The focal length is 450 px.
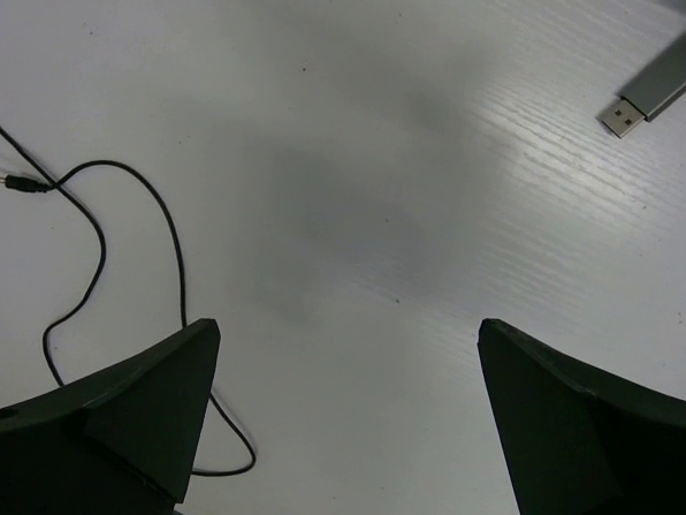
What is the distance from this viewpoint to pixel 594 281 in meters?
0.22

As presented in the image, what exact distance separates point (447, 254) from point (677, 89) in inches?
4.72

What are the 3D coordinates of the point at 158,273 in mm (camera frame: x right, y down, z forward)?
(-112, 10, 277)

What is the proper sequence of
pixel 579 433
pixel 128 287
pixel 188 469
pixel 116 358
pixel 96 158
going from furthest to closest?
pixel 116 358 → pixel 128 287 → pixel 96 158 → pixel 188 469 → pixel 579 433

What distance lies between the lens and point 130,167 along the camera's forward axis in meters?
0.26

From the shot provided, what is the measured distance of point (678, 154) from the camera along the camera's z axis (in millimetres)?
196

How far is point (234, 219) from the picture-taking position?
254mm

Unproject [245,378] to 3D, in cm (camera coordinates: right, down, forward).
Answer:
(-6.1, 7.7, 28.8)

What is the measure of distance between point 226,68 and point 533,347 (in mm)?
198

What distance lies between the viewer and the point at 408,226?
0.767 feet

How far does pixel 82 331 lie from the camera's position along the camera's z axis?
1.000ft

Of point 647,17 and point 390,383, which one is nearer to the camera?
point 647,17

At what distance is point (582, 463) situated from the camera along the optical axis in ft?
0.27

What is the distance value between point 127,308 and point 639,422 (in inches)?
11.39

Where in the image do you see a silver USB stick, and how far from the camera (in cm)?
(667, 82), 18.4 cm

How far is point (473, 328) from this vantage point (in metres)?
0.24

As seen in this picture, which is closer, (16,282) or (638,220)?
(638,220)

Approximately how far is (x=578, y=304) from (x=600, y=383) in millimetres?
157
